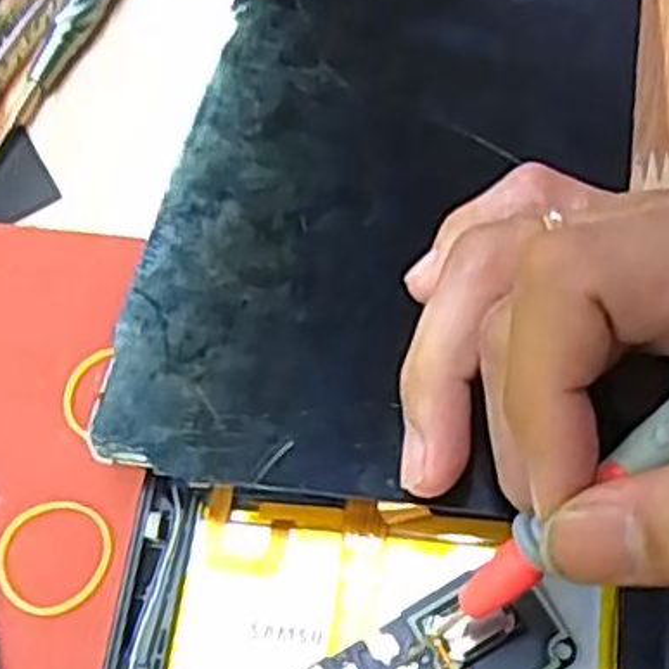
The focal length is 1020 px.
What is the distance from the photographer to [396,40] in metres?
0.305

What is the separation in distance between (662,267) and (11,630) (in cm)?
16.6

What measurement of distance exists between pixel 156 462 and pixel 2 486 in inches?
1.92

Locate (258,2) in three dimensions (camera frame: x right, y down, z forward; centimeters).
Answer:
(-2.2, -9.8, 31.5)

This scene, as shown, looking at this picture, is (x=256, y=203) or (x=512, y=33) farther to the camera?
(x=512, y=33)

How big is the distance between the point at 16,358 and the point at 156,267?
0.151ft

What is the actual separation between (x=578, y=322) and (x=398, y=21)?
17.0 cm

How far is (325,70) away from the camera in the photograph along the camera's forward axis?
0.979 ft

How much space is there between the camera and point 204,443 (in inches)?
9.07

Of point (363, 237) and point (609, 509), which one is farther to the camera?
point (363, 237)

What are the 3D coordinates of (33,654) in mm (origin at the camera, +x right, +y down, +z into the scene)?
(-68, 73, 231)

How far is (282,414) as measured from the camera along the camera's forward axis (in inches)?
9.16

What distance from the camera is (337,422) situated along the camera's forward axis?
0.756 feet

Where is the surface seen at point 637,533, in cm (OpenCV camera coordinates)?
(5.2, 3.4, 16.9)

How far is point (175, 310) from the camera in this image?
0.253m

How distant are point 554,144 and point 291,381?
0.322 feet

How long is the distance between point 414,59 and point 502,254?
11.4 centimetres

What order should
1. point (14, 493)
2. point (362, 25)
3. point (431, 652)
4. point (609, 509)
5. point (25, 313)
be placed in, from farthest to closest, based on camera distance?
1. point (362, 25)
2. point (25, 313)
3. point (14, 493)
4. point (431, 652)
5. point (609, 509)

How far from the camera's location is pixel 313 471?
0.735 ft

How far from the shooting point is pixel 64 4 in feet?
1.070

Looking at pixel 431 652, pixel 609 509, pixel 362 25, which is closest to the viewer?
pixel 609 509

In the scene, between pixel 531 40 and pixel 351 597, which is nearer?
pixel 351 597

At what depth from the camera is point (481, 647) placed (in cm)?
21.2
